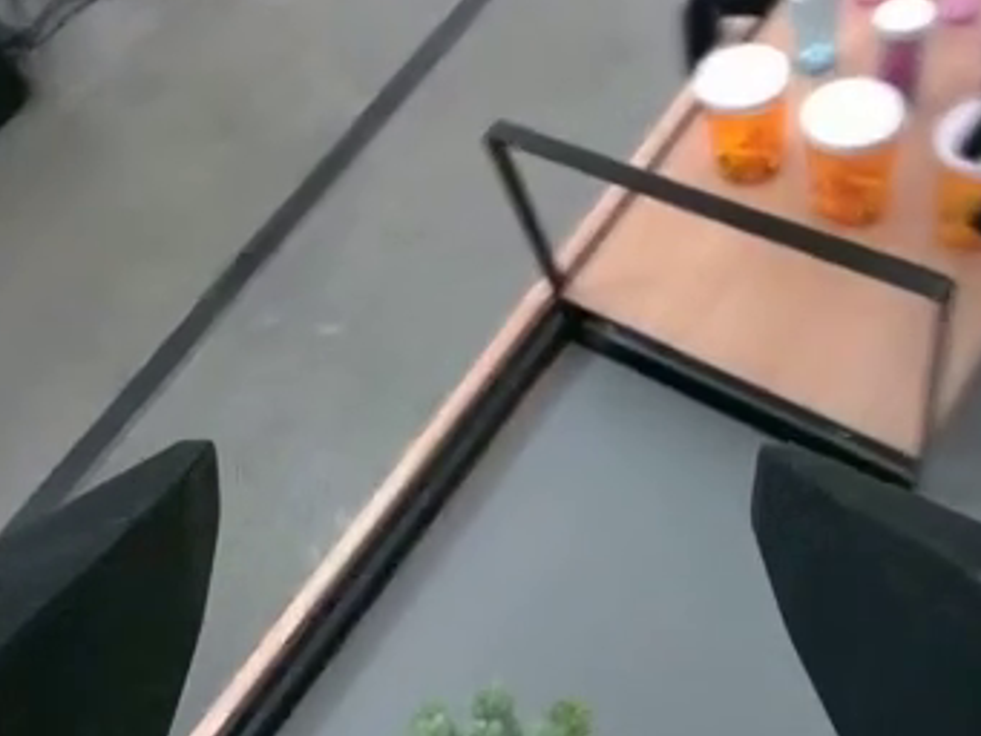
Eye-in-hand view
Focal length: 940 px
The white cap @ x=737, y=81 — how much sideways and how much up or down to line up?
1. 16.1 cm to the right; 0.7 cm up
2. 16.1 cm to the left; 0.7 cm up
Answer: 1.
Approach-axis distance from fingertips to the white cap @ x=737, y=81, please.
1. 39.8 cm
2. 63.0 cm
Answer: 1.
